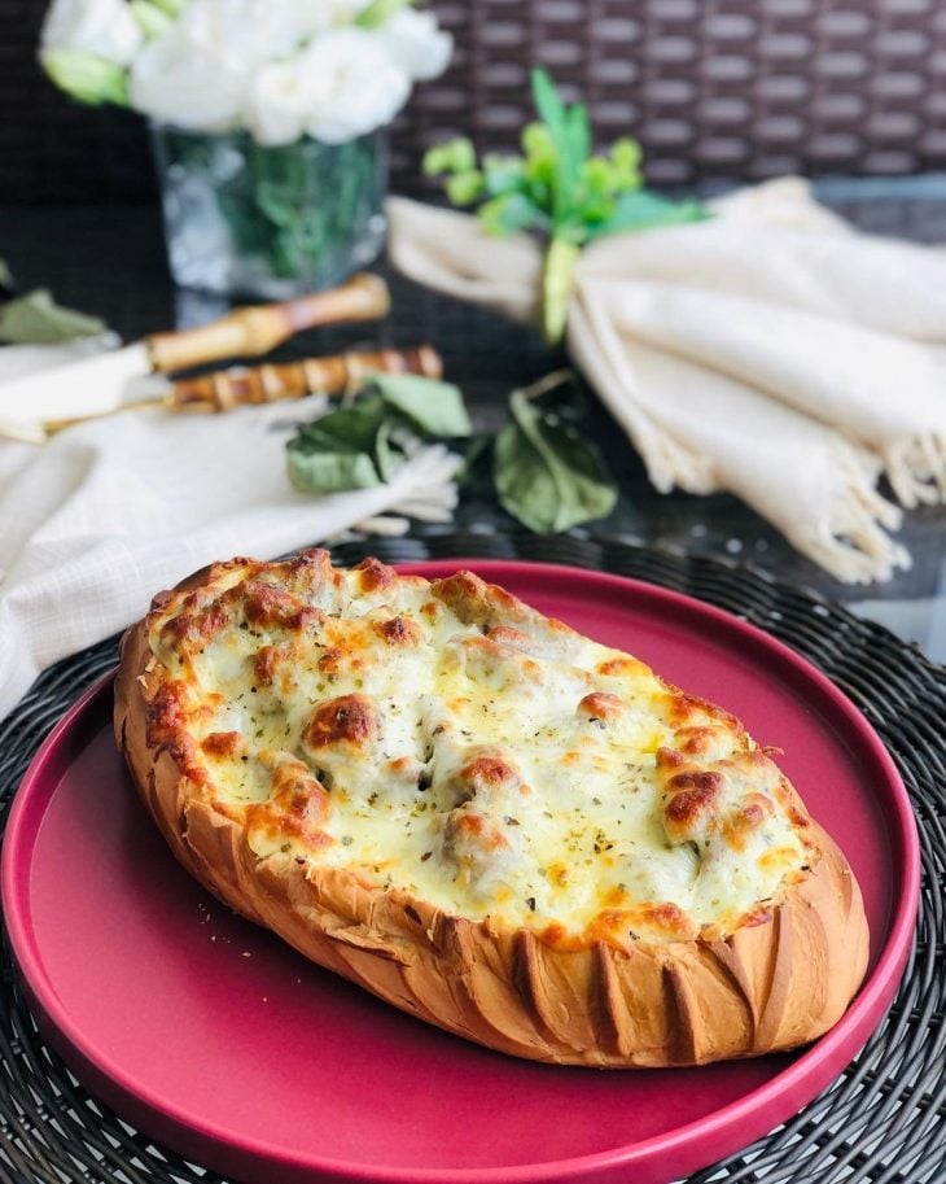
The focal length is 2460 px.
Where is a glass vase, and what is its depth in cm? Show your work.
Position in the image: (268, 212)
Edges: (165, 209), (382, 212)
Span in pixels = sqrt((382 - 165)^2 + (212 - 209)^2) = 217 px
True span ≈ 10.0 cm
Depth = focal length * true span / span in pixels = 2460 * 10.0 / 217 = 113.4 cm
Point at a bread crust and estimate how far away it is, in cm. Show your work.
Position in the image: (519, 964)
Edges: (150, 813), (830, 1026)
Span in pixels = sqrt((830 - 150)^2 + (1026 - 813)^2) = 713 px
True span ≈ 20.7 cm
Depth = focal length * true span / span in pixels = 2460 * 20.7 / 713 = 71.4 cm
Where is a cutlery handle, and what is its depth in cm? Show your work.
Position in the image: (297, 379)
Edges: (167, 400), (439, 358)
Span in pixels = sqrt((439 - 167)^2 + (400 - 358)^2) = 275 px
True span ≈ 11.6 cm
Depth = focal length * true span / span in pixels = 2460 * 11.6 / 275 = 103.8 cm
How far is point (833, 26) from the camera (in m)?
1.242
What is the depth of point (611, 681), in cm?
78.4
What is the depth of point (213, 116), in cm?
107.7
